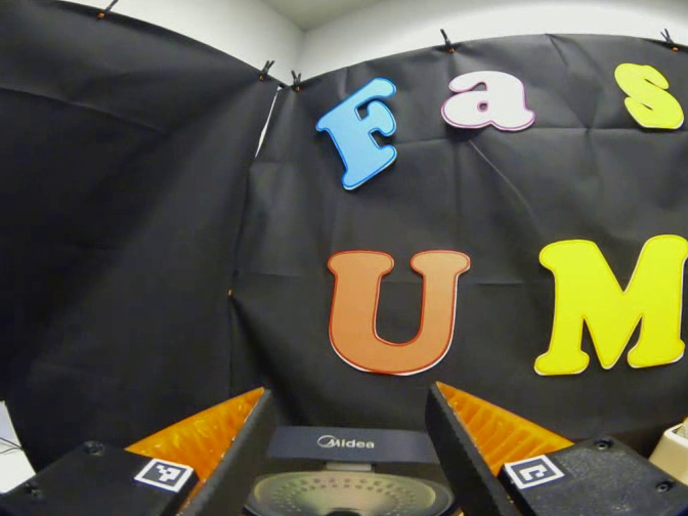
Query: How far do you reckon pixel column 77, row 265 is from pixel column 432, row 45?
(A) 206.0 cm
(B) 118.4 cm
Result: (B)
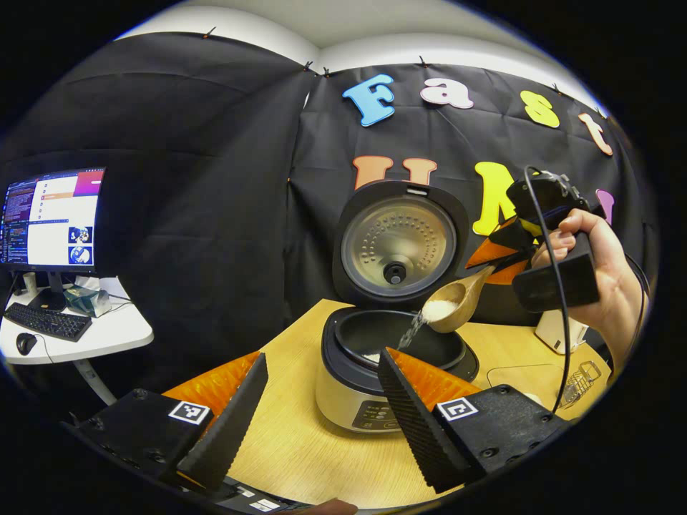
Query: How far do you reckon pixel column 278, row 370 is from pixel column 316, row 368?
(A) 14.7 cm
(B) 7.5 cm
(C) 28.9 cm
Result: (B)
